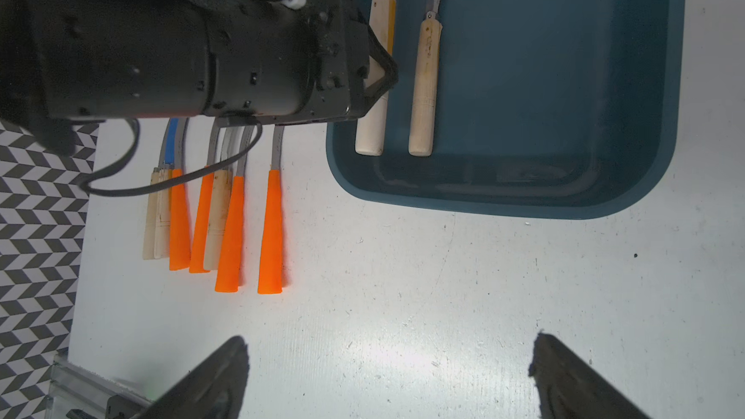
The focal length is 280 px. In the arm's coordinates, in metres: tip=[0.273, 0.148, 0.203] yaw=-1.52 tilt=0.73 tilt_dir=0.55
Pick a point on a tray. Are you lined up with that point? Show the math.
Tray: pixel (497, 204)
Going straight down, the gripper lands at: (450, 273)
Error right in the image ≈ 0.042 m
Error up in the image ≈ 0.054 m
Image right, in the arm's axes = (cos(yaw), sin(yaw)) = (cos(-1.52), sin(-1.52)) = (0.051, -0.999)
Image up, in the arm's axes = (-sin(yaw), cos(yaw)) = (0.999, 0.051)
Move = error right × image right + error up × image up = 0.042 × (0.051, -0.999) + 0.054 × (0.999, 0.051) = (0.056, -0.039) m
New position = tip + move = (0.273, 0.148) + (0.056, -0.039) = (0.329, 0.109) m
Distance to move = √(0.056² + (-0.039)²) = 0.068 m
Lined up (within 0.02 m)? 0.068 ≥ 0.02, so no
